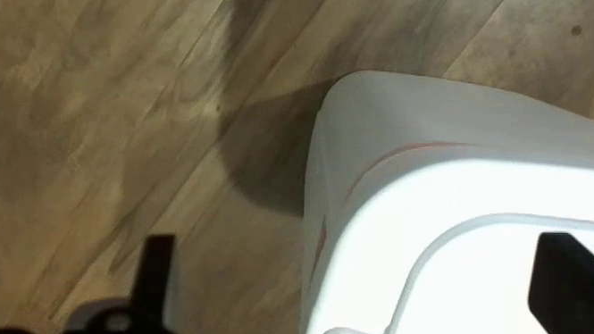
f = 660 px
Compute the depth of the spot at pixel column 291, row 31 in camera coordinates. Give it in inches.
35.8 in
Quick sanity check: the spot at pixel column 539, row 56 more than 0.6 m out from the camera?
yes
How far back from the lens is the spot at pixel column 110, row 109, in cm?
93.5 cm
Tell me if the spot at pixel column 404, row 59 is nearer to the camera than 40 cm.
no
